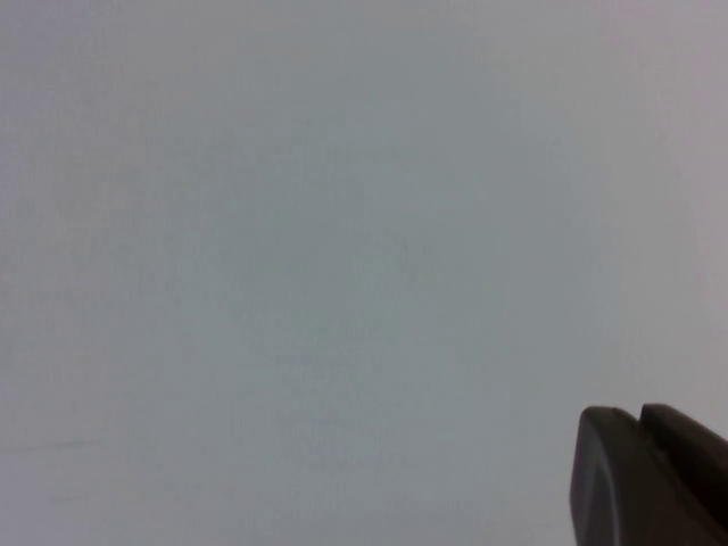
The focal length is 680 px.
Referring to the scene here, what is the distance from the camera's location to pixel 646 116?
601mm

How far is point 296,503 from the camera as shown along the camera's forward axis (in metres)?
0.606

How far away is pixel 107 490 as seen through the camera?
596 millimetres

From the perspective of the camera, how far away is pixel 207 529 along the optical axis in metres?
0.603

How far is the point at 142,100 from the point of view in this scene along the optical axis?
57.3 centimetres

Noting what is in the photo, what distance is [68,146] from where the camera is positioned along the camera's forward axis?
0.572 metres

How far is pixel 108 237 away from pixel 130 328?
79mm

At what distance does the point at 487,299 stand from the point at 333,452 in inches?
7.51

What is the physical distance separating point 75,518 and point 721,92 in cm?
66.8

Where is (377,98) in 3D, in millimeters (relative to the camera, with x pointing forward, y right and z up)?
(589, 15, 158)

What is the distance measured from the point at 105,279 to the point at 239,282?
11.1cm

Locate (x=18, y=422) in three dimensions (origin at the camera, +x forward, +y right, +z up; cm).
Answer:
(58.6, -28.8, -11.9)

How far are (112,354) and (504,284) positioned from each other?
344 millimetres

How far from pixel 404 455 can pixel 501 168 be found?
0.874ft

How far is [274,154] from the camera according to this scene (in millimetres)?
585

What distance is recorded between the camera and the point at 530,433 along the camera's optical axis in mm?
614

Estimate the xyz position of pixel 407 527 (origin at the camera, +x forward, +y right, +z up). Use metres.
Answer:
(0.612, 0.043, -0.217)

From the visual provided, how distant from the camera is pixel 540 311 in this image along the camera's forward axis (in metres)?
0.610
